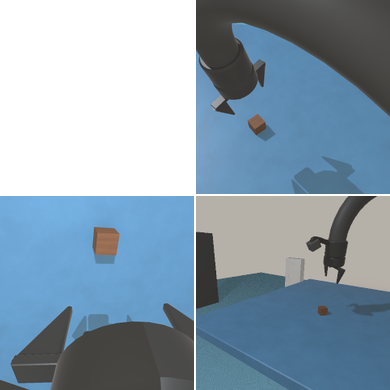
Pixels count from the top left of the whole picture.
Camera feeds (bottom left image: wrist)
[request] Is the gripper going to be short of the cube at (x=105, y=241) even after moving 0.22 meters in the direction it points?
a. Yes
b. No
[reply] b.
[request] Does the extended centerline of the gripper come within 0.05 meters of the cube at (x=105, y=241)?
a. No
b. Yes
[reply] b.
